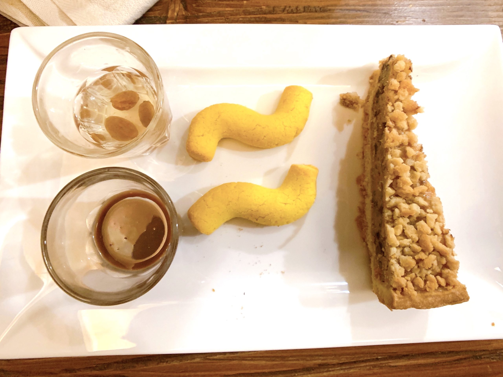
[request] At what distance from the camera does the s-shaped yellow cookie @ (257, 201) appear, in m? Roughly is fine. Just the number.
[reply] 0.20
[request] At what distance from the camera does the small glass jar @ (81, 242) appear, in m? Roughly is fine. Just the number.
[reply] 0.18
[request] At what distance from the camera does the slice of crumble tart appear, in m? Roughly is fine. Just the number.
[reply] 0.19
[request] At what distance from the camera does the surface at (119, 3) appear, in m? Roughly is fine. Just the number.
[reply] 0.22
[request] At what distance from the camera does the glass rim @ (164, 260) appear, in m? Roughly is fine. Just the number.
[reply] 0.17
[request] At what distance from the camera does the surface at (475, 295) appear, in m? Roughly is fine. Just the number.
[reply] 0.21
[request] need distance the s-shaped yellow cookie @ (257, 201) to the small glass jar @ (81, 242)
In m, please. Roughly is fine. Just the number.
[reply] 0.08
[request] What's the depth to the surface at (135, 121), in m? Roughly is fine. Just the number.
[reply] 0.20
